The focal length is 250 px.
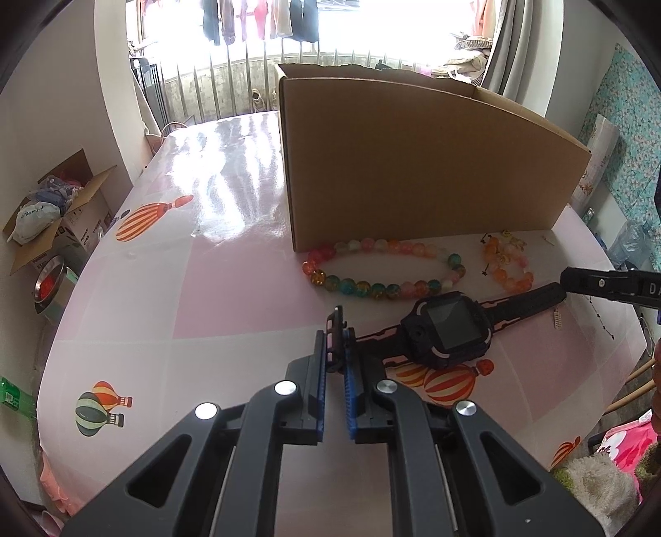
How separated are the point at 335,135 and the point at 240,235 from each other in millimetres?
102

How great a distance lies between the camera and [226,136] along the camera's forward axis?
30.5 centimetres

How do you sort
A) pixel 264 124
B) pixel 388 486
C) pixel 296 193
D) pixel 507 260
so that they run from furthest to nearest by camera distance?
pixel 264 124, pixel 507 260, pixel 296 193, pixel 388 486

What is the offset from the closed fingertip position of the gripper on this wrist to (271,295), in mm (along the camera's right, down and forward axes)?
(-33, -26, 11)

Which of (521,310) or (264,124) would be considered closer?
(521,310)

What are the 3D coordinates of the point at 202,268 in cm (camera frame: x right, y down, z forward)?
(-8.4, -0.7, 15.3)

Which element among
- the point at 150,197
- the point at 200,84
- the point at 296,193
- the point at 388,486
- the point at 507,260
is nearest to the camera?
the point at 388,486

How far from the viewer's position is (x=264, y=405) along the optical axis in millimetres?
67

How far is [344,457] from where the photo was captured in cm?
9.0

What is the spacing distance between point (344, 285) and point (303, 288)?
0.080ft

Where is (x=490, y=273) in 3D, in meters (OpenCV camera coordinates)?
(0.115, -0.004, 0.158)

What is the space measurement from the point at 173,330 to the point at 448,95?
190mm

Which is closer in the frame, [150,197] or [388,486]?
[388,486]

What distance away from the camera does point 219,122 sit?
1.158 feet

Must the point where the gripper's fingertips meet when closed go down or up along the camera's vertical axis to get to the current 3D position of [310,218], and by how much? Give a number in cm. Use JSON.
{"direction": "up", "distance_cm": 6.9}

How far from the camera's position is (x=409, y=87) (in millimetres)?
86

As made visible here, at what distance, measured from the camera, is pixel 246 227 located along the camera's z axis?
17.8cm

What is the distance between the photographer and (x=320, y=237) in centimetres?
15.4

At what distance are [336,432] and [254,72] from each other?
6.911 feet

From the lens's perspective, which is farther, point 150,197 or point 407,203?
point 150,197

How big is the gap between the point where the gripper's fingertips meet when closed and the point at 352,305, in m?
0.026

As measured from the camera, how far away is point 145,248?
166 millimetres

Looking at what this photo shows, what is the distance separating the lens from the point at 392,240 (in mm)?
168

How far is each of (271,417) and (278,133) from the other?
342 millimetres

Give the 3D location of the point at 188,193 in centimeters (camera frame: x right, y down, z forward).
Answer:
(-14.0, -8.5, 21.3)

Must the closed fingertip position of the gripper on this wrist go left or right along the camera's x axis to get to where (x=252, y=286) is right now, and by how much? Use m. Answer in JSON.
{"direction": "left", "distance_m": 0.046}

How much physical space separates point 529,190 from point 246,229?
0.224 m
